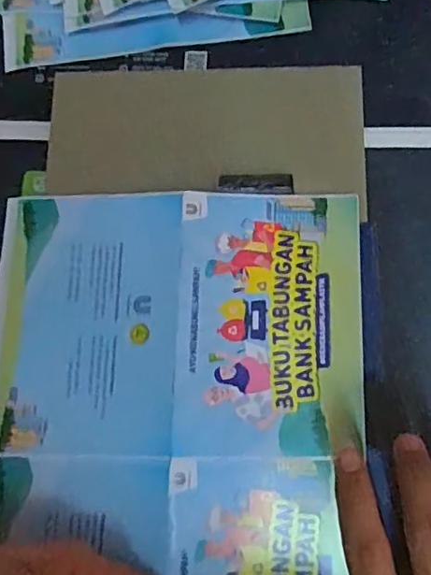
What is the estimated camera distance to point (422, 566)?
221 millimetres

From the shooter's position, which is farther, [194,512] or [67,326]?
[67,326]

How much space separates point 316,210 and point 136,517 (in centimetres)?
20.0

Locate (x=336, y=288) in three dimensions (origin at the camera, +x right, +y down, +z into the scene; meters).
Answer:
(0.072, 0.000, 0.328)

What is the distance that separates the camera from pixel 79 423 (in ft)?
1.104

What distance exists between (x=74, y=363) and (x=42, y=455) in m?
0.053

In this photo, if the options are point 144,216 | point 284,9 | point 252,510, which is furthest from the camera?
point 284,9

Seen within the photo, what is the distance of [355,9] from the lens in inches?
15.28

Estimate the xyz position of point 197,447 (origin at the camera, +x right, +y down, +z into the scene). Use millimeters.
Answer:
(-9, 87, 320)

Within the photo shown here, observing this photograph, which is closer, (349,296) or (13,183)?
(349,296)

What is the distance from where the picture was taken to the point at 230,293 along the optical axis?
0.333 meters

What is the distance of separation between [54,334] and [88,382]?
0.116 ft

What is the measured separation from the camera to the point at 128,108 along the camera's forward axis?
0.384 m

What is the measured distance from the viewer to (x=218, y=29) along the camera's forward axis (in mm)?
395

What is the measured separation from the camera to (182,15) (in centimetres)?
39.4

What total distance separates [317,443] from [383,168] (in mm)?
184

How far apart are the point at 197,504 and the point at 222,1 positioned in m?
0.323

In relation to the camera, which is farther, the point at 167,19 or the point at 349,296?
the point at 167,19

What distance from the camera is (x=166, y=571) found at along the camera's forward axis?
31.1 cm

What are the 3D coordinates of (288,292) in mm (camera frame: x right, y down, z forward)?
(44, 2, 331)

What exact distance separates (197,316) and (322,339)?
0.073 meters

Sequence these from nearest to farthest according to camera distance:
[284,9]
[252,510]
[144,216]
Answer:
[252,510] → [144,216] → [284,9]

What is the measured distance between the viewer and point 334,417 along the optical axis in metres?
0.315
